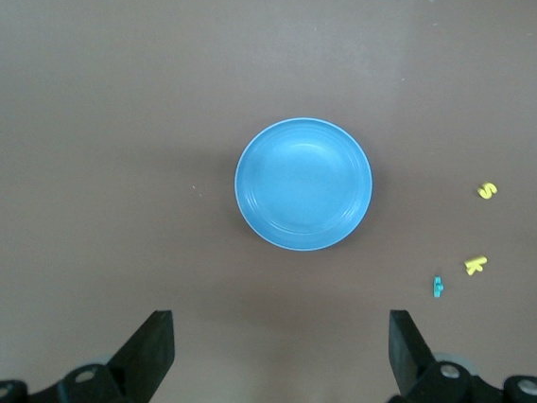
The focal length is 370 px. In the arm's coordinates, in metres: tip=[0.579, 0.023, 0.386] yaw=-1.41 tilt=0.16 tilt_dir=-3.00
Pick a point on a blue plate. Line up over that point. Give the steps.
Blue plate: at (303, 173)
Going straight down, the gripper lands at: (298, 158)
Gap right in the picture ≈ 0.006 m
Gap up in the picture ≈ -0.023 m
Picture right, in the arm's axes = (cos(yaw), sin(yaw)) = (cos(-1.41), sin(-1.41)) = (0.160, -0.987)
Picture up, in the arm's axes = (-sin(yaw), cos(yaw)) = (0.987, 0.160)
Move = gap right * picture right + gap up * picture up = 0.006 * (0.160, -0.987) + (-0.023) * (0.987, 0.160) = (-0.022, -0.010) m
Target = tip + move = (0.579, 0.023) + (-0.022, -0.010) = (0.557, 0.013) m
Length of the move = sqrt((-0.022)^2 + (-0.010)^2) = 0.024 m
Already lined up (within 0.02 m)? 0.024 >= 0.02, so no
